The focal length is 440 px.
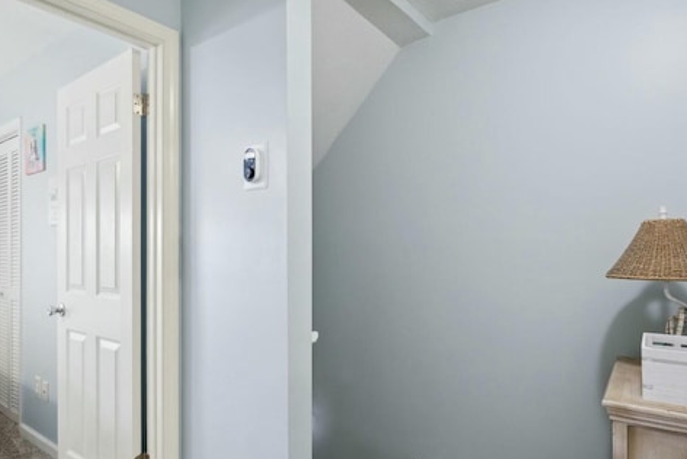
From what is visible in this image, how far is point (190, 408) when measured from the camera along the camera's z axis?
67.9 inches

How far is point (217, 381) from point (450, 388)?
116 cm

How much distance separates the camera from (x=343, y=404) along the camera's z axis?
8.72 feet

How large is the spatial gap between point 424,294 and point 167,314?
48.5 inches

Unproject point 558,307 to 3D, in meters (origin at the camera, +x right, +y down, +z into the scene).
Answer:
(0.94, 0.34, 1.87)

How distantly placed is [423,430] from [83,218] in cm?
195

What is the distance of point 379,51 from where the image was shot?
2.34 metres

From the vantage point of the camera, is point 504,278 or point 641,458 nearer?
point 641,458

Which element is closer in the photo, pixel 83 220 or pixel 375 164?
pixel 83 220

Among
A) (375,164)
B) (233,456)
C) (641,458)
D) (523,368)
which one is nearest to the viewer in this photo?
(641,458)

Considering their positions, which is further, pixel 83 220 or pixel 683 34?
pixel 83 220

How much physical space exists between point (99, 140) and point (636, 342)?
2.39m

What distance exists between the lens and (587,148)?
1819 mm

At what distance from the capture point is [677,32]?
1.64 meters

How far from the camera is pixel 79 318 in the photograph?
2.06 metres

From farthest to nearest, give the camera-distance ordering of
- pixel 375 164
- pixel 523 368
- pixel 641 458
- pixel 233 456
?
pixel 375 164 > pixel 523 368 > pixel 233 456 > pixel 641 458

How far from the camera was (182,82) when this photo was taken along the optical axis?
181 cm

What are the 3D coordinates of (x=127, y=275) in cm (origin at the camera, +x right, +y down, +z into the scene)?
(-86, 19, 180)

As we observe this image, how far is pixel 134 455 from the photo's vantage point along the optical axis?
5.74 ft

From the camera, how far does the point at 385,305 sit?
8.03ft

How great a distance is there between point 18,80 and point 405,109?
8.53ft

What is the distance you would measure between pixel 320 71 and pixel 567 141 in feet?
4.01

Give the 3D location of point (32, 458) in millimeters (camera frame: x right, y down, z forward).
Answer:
(-1790, 1326, 2580)
